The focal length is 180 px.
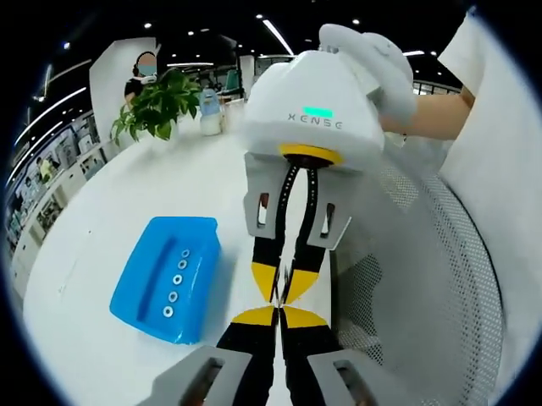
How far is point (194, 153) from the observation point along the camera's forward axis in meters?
0.53

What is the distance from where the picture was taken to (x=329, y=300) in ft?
0.66

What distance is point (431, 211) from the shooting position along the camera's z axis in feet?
0.50

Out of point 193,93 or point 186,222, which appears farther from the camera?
point 193,93

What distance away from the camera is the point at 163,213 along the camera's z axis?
0.32 metres

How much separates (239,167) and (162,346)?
1.369ft

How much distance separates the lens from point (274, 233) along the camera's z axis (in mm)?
134

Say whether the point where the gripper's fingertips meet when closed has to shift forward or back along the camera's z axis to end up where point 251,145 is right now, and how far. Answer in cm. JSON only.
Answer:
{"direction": "back", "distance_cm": 5.2}

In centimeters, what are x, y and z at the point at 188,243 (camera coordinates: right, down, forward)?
(-15.0, 3.9, 25.9)

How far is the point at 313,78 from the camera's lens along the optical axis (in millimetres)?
52

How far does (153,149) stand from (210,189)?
560 millimetres

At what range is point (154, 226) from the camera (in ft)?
0.75

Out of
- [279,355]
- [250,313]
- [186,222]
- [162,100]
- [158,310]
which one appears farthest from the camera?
[162,100]

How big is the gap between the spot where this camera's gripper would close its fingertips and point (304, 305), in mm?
99

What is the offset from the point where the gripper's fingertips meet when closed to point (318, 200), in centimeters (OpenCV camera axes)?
(2.3, -7.1, 0.9)

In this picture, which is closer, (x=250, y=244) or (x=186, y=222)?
(x=186, y=222)

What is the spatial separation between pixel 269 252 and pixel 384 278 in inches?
6.33

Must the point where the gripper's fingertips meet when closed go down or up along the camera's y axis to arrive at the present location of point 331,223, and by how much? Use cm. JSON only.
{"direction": "up", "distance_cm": 5.5}

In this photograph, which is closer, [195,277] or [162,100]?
[195,277]

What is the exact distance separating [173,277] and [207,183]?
9.50 inches

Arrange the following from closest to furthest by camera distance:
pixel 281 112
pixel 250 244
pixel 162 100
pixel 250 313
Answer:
pixel 281 112, pixel 250 313, pixel 250 244, pixel 162 100

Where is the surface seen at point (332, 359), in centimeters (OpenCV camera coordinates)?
(1.9, 5.3, 5.0)

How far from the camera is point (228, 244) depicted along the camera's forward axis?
267mm

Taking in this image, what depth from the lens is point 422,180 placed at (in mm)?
174

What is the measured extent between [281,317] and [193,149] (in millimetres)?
642

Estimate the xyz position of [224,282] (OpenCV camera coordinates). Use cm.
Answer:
(-7.6, 8.5, 22.1)

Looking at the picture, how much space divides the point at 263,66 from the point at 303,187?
5.96 m
